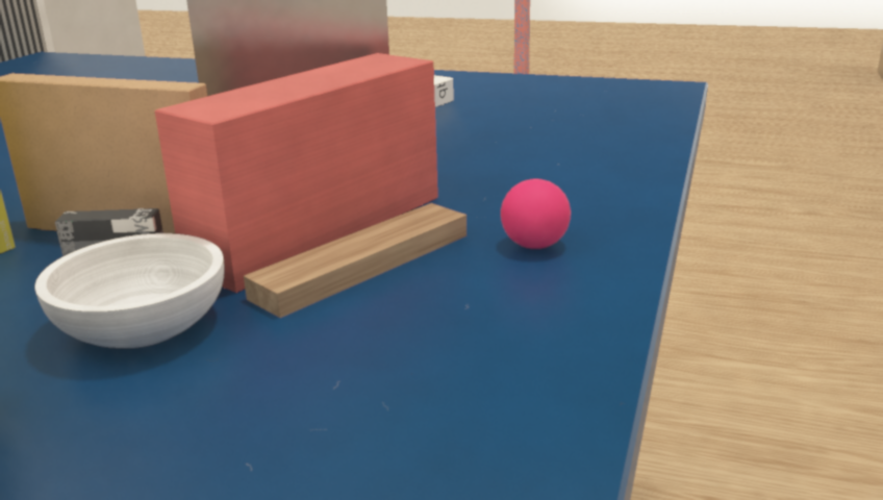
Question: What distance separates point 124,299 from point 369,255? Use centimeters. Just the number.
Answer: 13

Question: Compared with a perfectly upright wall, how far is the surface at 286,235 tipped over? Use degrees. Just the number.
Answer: 0

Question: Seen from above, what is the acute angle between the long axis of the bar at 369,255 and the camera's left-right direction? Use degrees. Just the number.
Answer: 46

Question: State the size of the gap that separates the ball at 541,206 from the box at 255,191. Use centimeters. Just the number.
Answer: 8

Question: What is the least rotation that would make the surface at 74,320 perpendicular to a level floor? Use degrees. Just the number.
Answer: 7

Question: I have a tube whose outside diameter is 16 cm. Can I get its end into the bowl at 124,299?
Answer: nope

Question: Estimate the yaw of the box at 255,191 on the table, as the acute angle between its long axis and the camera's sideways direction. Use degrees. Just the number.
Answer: 52

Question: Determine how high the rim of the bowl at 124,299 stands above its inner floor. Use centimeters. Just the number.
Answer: 3

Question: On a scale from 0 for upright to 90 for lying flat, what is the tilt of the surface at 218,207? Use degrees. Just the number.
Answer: 0

